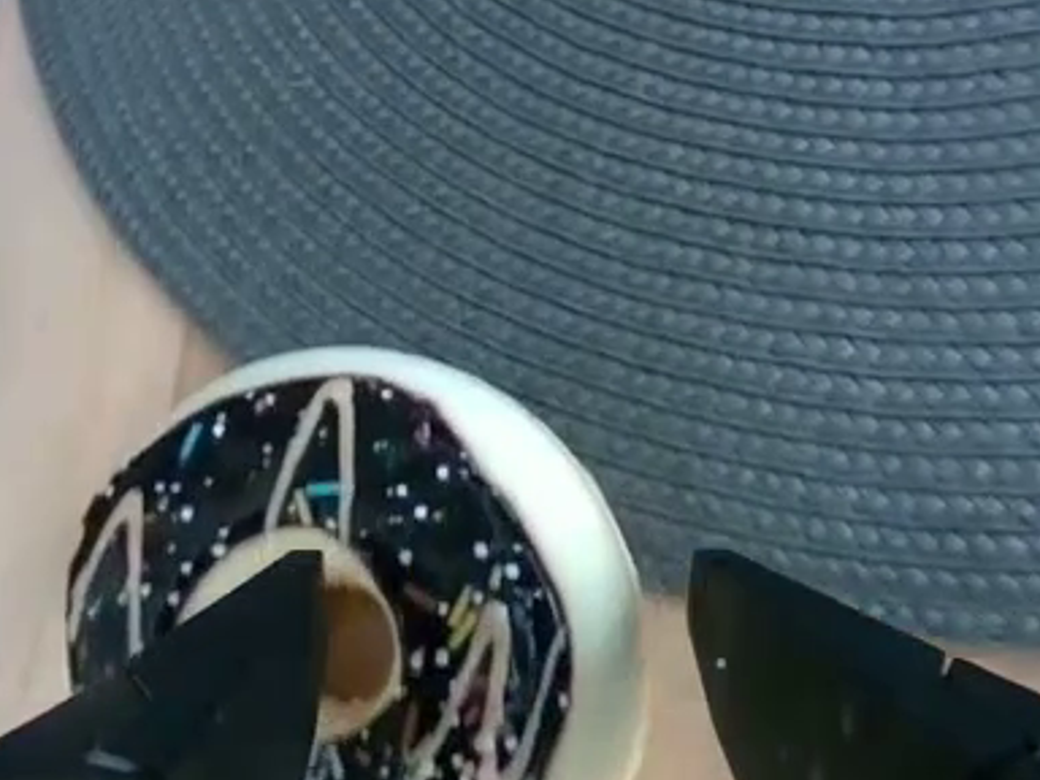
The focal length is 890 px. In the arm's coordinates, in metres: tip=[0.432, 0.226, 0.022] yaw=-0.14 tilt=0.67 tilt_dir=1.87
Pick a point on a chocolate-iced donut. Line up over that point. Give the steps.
Chocolate-iced donut: pixel (421, 616)
Going straight down, the gripper lands at: (529, 601)
Offset right in the picture ≈ -0.012 m
Offset up in the picture ≈ -0.003 m
Picture right, in the arm's axes = (cos(yaw), sin(yaw)) = (cos(-0.14), sin(-0.14)) = (0.990, -0.140)
Picture up, in the arm's axes = (-sin(yaw), cos(yaw)) = (0.140, 0.990)
Move = offset right × picture right + offset up × picture up = -0.012 × (0.990, -0.140) + (-0.003) × (0.140, 0.990) = (-0.012, -0.001) m
New position = tip + move = (0.432, 0.226) + (-0.012, -0.001) = (0.420, 0.225) m
Distance to move = √((-0.012)² + (-0.001)²) = 0.012 m
Already lined up (within 0.02 m)? 0.012 < 0.02, so yes
